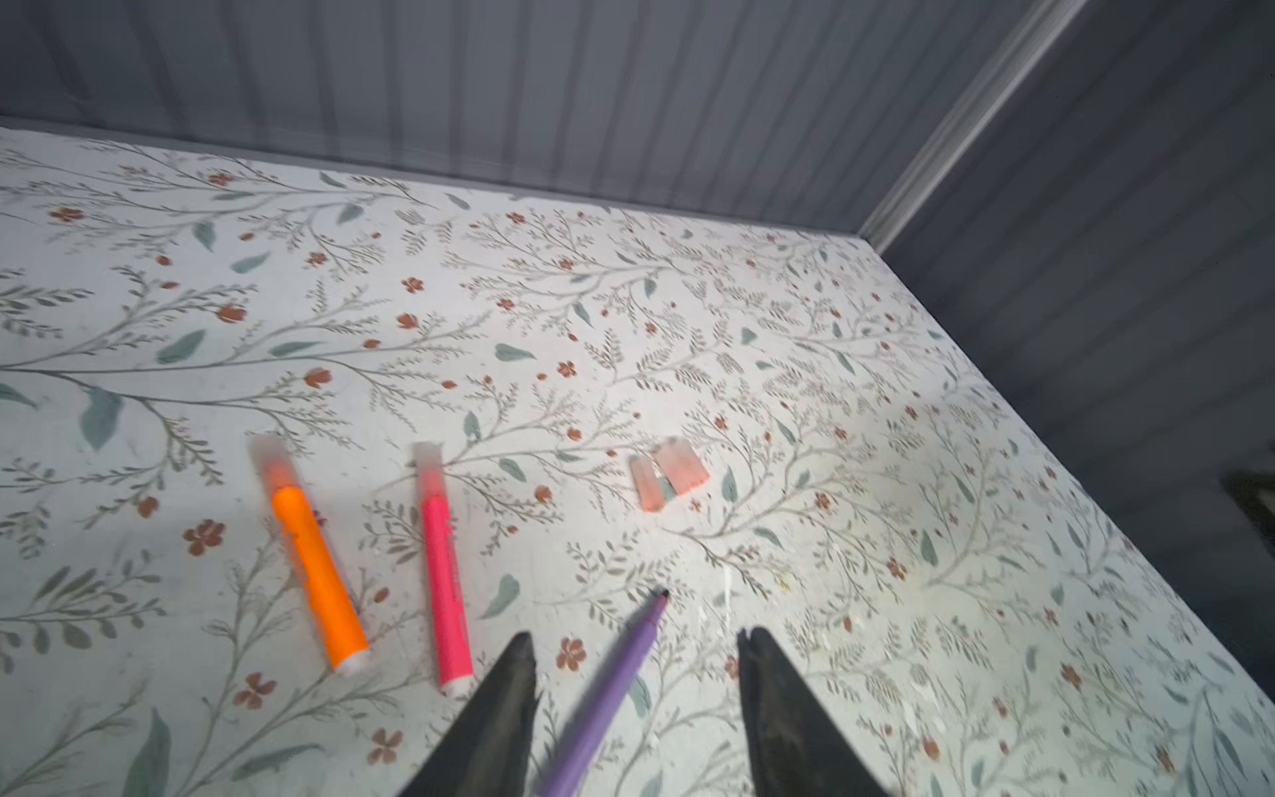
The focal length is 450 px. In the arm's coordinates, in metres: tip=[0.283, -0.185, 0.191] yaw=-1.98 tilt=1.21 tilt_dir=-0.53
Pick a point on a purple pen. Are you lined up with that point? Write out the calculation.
Purple pen: at (614, 682)
Spot straight below the gripper: (519, 754)
Error right in the picture ≈ 0.046 m
Error up in the picture ≈ 0.030 m
Picture right, in the arm's axes = (cos(yaw), sin(yaw)) = (cos(-1.98), sin(-1.98)) = (-0.398, -0.917)
Picture up, in the arm's axes = (-sin(yaw), cos(yaw)) = (0.917, -0.398)
Move = error right · picture right + error up · picture up = 0.046 · (-0.398, -0.917) + 0.030 · (0.917, -0.398) = (0.009, -0.054) m
New position = tip + move = (0.283, -0.185) + (0.009, -0.054) = (0.292, -0.239) m
Distance to move = √(0.009² + (-0.054)²) = 0.055 m
Lined up (within 0.02 m)? 0.055 ≥ 0.02, so no
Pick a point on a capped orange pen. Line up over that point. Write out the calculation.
Capped orange pen: at (314, 566)
Spot straight below the gripper: (519, 754)
Error right in the picture ≈ -0.115 m
Error up in the picture ≈ 0.067 m
Picture right, in the arm's axes = (cos(yaw), sin(yaw)) = (cos(-1.98), sin(-1.98)) = (-0.398, -0.917)
Picture up, in the arm's axes = (-sin(yaw), cos(yaw)) = (0.917, -0.398)
Move = error right · picture right + error up · picture up = -0.115 · (-0.398, -0.917) + 0.067 · (0.917, -0.398) = (0.107, 0.079) m
New position = tip + move = (0.283, -0.185) + (0.107, 0.079) = (0.390, -0.106) m
Distance to move = √(0.107² + 0.079²) = 0.133 m
Lined up before moving (within 0.02 m)? 0.133 ≥ 0.02, so no
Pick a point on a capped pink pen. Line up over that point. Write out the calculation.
Capped pink pen: at (445, 566)
Spot straight below the gripper: (519, 754)
Error right in the picture ≈ -0.054 m
Error up in the picture ≈ 0.075 m
Picture right, in the arm's axes = (cos(yaw), sin(yaw)) = (cos(-1.98), sin(-1.98)) = (-0.398, -0.917)
Picture up, in the arm's axes = (-sin(yaw), cos(yaw)) = (0.917, -0.398)
Move = error right · picture right + error up · picture up = -0.054 · (-0.398, -0.917) + 0.075 · (0.917, -0.398) = (0.090, 0.020) m
New position = tip + move = (0.283, -0.185) + (0.090, 0.020) = (0.373, -0.165) m
Distance to move = √(0.090² + 0.020²) = 0.092 m
Lined up before moving (within 0.02 m)? 0.092 ≥ 0.02, so no
